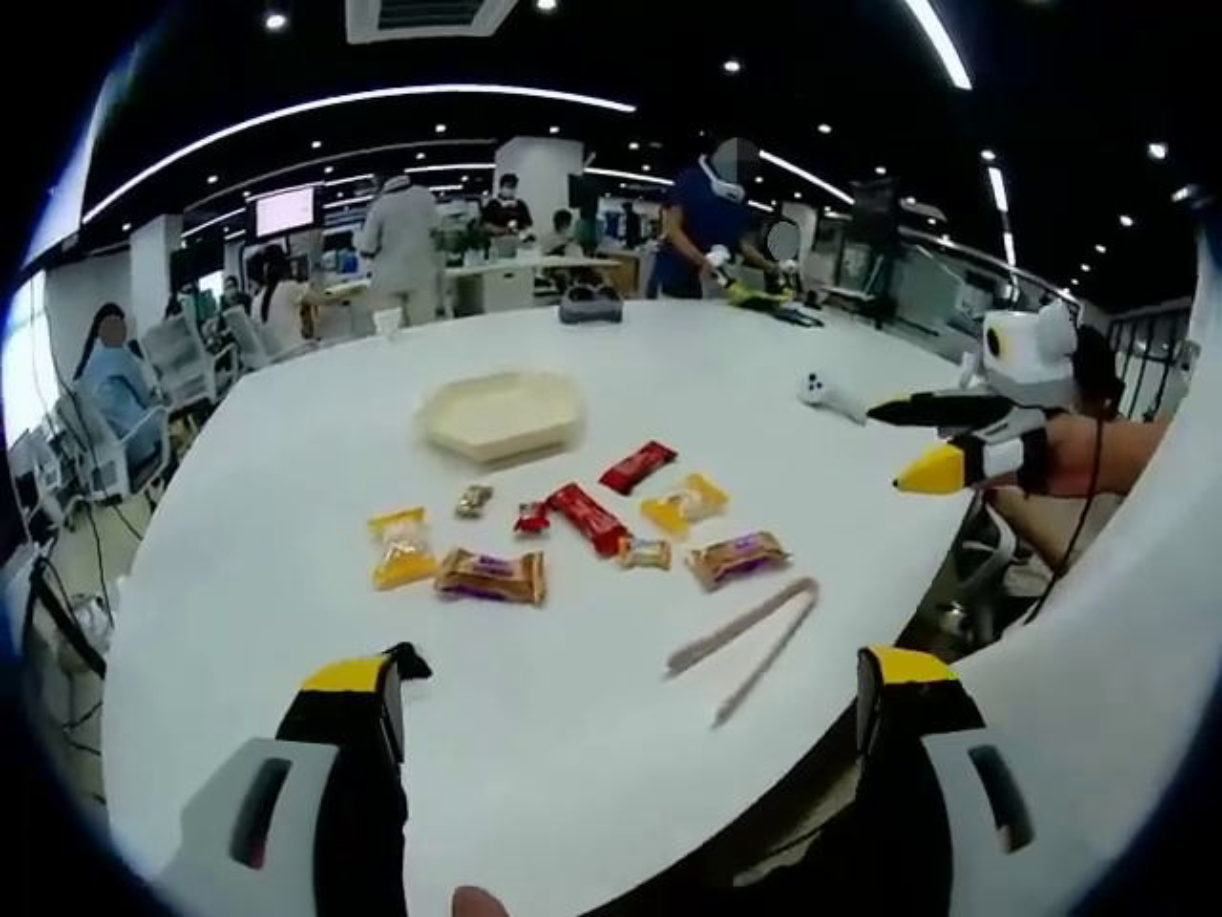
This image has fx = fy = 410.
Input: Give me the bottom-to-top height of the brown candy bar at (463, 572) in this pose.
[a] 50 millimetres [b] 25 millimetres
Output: b
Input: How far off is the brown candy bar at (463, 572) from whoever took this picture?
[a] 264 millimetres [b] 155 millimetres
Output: a
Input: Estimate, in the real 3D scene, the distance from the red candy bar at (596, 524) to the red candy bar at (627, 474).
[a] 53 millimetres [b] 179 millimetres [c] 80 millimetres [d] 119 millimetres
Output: c
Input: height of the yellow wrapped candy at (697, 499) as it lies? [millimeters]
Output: 20 millimetres.
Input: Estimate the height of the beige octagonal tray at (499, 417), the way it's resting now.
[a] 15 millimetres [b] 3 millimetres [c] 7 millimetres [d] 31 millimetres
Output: d
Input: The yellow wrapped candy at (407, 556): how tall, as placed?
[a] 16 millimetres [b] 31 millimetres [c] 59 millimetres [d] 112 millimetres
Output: a
